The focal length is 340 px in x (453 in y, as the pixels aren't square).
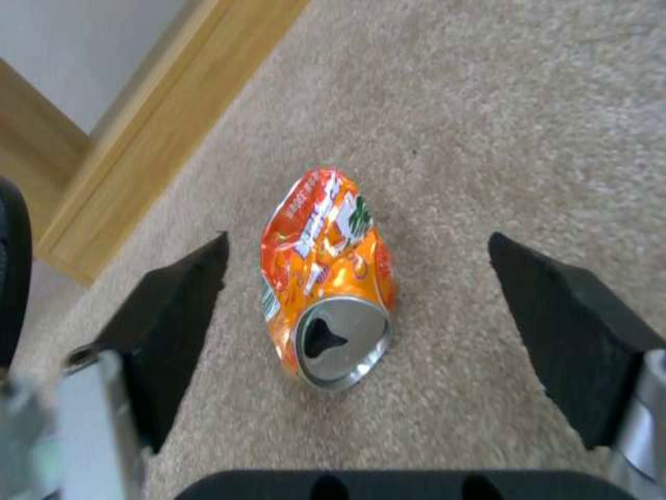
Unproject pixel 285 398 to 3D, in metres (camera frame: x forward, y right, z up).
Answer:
(0.225, -0.032, -0.077)

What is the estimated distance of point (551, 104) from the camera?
19.5 cm

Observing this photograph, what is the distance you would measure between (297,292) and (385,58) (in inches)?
8.88

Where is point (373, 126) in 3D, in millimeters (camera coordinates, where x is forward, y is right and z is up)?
(291, 35, 78)

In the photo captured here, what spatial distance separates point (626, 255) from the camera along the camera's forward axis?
14.2cm

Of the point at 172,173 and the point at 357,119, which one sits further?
the point at 172,173

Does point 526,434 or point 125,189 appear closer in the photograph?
point 526,434

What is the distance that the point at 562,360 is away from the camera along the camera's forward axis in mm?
88

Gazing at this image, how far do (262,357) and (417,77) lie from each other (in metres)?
0.21

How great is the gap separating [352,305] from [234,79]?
47.5 centimetres

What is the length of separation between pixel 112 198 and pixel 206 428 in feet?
1.41

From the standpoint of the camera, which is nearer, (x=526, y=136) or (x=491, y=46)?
(x=526, y=136)

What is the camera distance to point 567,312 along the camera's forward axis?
3.41 inches

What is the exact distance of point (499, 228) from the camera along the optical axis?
18.2 cm

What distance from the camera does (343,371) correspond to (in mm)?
184

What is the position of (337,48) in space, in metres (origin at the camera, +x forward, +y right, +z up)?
(0.401, 0.005, 0.178)

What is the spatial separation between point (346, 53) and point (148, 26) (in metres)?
0.92

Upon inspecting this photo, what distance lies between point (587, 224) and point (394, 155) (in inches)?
5.30

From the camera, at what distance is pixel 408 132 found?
0.856 ft

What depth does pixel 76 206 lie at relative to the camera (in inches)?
21.26

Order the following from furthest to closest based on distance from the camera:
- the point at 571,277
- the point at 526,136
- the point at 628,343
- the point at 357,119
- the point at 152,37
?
the point at 152,37, the point at 357,119, the point at 526,136, the point at 571,277, the point at 628,343

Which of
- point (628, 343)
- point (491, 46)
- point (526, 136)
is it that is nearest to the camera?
point (628, 343)

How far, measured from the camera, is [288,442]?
0.21 meters
